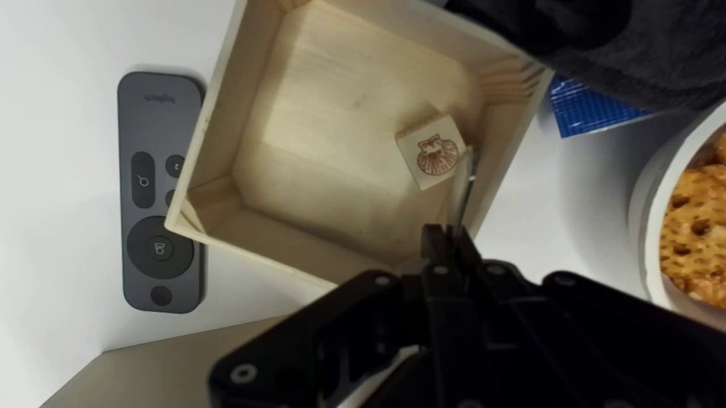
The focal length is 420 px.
The additional distance from the camera to the open wooden box at pixel column 256, row 253, beyond the thin silver spoon at pixel column 462, row 193, is 4.0cm.
Seen from the camera, the point at column 621, row 219 lies at a depth of 24.5cm.
The camera is separated from the small cube at pixel column 434, row 156 by 20.9cm.
The actual distance between the point at column 9, row 106 and the thin silver spoon at pixel column 462, row 193 is close to 25.3cm.
Measured from the camera, the farther of the point at column 9, row 106 and the point at column 194, row 237 is the point at column 9, row 106.
Comparing how far the point at column 21, row 36 and the point at column 5, row 374 are from the camera, the farther is the point at column 5, row 374.
In this image, the depth of the point at column 414, row 70 is roughly 22.5cm.
